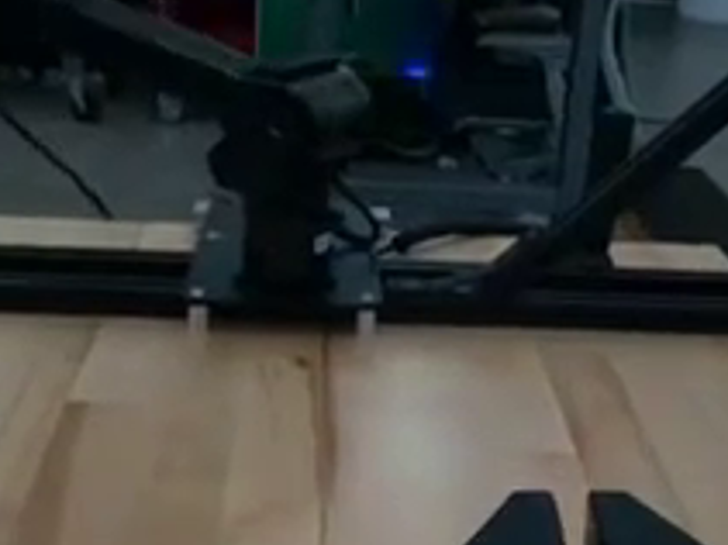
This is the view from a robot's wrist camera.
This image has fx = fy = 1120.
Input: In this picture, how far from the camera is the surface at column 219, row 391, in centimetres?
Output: ~66.2 centimetres.
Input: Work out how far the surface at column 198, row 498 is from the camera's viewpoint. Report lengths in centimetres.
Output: ~55.5 centimetres.
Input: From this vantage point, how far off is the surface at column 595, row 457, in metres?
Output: ~0.607 metres.
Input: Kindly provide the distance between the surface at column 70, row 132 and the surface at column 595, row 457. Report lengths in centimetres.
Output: ~353.6 centimetres.
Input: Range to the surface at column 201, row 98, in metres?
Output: ~0.725 metres.
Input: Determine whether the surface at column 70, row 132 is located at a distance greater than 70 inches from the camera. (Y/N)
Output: Y.
